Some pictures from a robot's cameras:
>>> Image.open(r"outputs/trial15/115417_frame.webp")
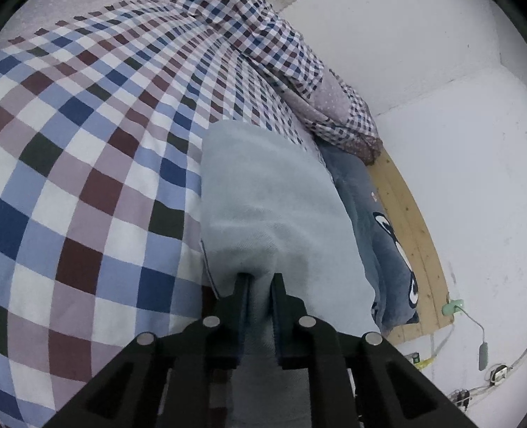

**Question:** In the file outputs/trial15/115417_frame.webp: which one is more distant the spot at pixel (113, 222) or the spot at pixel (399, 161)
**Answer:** The spot at pixel (399, 161)

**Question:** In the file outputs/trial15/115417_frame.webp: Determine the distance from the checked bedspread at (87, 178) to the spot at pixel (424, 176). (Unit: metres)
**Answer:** Approx. 1.545 metres

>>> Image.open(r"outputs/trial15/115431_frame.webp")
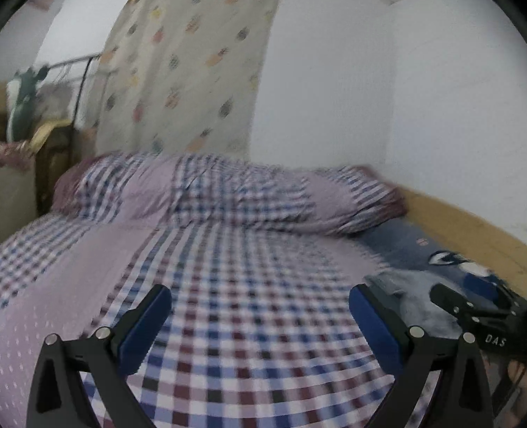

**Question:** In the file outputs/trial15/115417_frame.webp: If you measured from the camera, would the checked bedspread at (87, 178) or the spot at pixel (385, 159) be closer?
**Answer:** The checked bedspread at (87, 178)

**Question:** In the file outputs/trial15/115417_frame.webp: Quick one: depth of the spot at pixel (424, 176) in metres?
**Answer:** Approx. 1.121 metres

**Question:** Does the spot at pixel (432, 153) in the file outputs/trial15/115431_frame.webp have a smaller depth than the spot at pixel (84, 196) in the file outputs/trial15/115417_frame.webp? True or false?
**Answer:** False

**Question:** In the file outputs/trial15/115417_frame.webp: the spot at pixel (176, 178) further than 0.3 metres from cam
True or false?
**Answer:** False

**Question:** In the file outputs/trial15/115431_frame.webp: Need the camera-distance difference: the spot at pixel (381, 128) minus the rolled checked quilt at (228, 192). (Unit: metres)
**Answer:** Approx. 0.484 metres

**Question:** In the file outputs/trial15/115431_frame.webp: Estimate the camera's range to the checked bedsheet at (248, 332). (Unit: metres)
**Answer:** Approx. 0.390 metres

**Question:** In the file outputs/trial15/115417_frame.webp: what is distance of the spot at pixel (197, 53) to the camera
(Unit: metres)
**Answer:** Approx. 0.333 metres

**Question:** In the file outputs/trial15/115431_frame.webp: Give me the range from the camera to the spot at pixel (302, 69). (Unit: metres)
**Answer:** Approx. 1.228 metres

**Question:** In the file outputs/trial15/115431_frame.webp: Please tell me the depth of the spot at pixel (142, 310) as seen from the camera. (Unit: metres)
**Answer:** Approx. 0.075 metres

